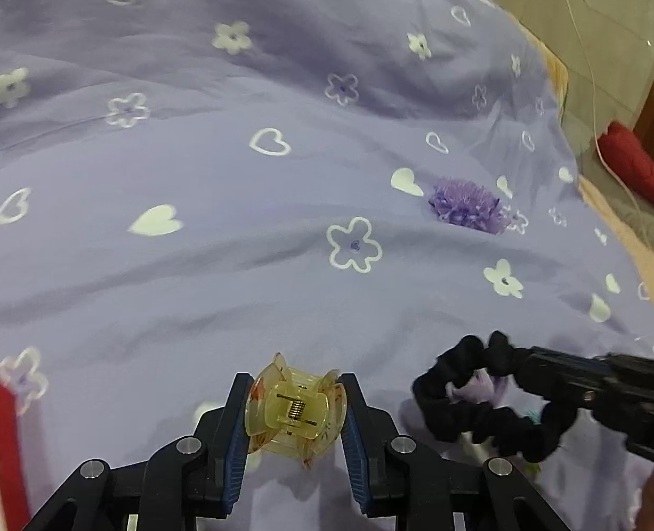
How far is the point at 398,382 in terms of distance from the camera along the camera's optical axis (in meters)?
0.179

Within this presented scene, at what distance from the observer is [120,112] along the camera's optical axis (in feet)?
0.824

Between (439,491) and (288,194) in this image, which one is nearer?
(439,491)

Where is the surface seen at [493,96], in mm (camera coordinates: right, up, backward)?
(283, 289, -449)

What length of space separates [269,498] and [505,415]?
0.117 m

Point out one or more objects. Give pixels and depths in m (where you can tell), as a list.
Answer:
- purple bedspread (203,173): 0.251 m
- red-rimmed tray (8,429)

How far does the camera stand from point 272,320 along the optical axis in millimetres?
186

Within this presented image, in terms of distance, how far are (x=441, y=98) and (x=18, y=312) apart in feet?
1.736

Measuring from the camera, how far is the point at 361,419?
0.089 meters

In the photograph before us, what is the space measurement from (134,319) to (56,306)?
6.0cm

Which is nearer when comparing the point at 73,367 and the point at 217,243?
the point at 73,367

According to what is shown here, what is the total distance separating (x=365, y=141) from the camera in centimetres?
34.5

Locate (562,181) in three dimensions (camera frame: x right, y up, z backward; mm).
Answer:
(481, 183, -531)

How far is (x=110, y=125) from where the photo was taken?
24.5cm

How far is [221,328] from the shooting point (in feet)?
0.576

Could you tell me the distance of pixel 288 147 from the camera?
30.4 centimetres

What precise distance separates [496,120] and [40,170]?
61.8cm

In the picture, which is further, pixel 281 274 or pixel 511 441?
pixel 281 274
